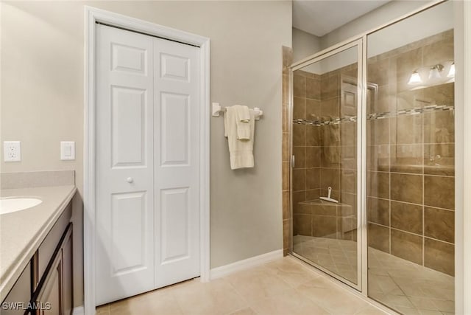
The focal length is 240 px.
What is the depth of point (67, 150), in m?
1.531
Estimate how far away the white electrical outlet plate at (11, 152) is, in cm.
139.4
